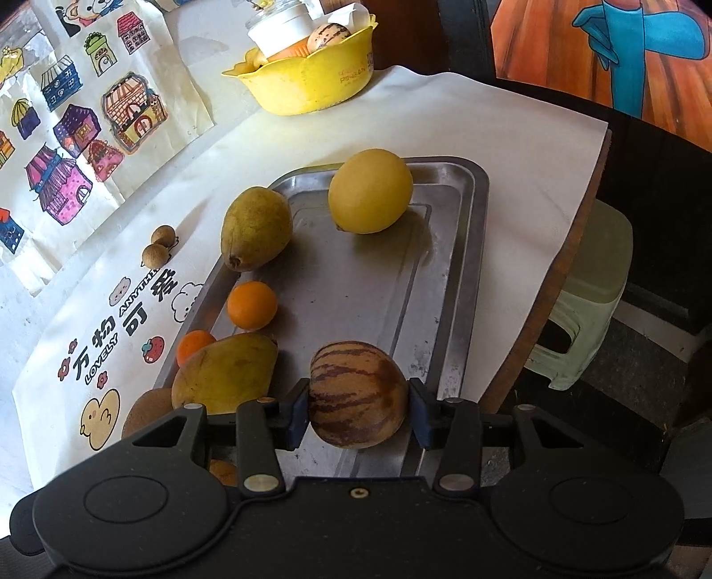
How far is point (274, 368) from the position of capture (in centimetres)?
20.2

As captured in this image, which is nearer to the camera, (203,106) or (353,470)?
(353,470)

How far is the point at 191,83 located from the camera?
348 millimetres

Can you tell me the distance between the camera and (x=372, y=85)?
0.386 m

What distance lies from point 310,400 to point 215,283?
16.8cm

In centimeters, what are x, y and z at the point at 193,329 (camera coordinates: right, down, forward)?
(-12.5, 1.7, 22.8)

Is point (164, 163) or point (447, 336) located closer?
point (447, 336)

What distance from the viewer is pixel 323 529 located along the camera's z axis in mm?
46

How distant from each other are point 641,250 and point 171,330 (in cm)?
92.1

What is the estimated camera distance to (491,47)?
451 mm

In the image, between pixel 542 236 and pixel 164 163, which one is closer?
pixel 542 236

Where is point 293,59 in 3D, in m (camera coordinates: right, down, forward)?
(-0.072, -0.268, 0.283)

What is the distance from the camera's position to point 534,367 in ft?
2.174

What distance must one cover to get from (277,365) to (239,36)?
0.488 meters

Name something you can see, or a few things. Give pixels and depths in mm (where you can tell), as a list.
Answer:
- blue glove (641, 40)
- white cloth (467, 129): 287 mm
- pale green plastic stool (592, 303): 443 mm
- desk (532, 222): 211 mm

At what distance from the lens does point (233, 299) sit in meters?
0.206

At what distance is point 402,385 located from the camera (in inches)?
4.81

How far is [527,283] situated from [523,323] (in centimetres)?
2.6
